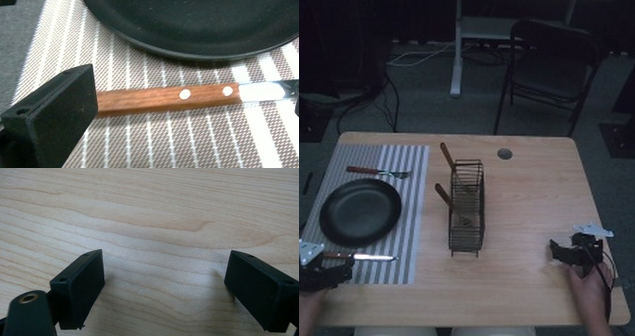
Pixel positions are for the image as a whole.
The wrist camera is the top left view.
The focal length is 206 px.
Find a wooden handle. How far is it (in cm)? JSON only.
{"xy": [166, 96], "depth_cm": 12.9}
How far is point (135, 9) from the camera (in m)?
0.175
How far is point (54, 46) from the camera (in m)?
0.165
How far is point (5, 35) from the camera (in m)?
0.965
